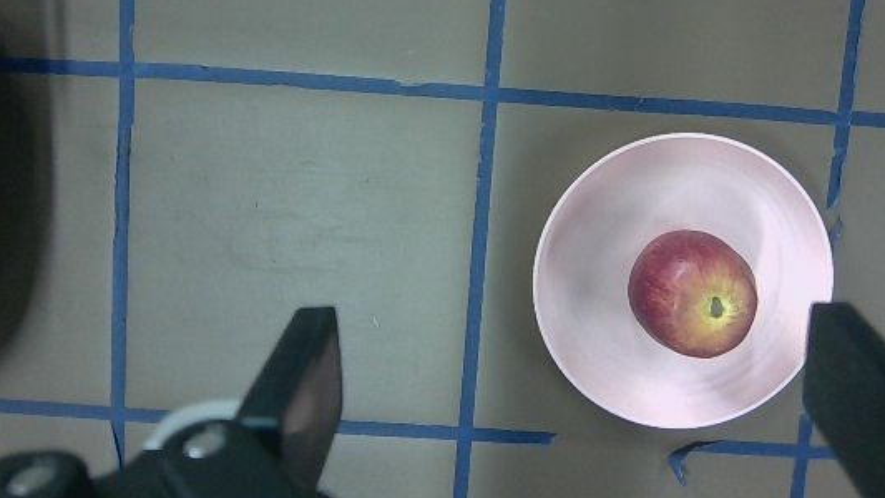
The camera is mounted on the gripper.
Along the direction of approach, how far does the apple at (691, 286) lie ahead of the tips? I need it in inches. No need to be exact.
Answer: roughly 11 in
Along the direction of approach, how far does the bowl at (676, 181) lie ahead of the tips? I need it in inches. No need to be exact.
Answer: roughly 14 in
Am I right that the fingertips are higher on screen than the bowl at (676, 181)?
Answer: no
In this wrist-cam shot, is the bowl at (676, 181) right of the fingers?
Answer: yes
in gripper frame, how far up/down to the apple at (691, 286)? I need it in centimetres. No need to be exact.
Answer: 11 cm down
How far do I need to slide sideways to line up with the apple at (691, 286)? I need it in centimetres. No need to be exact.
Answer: 9 cm to the right
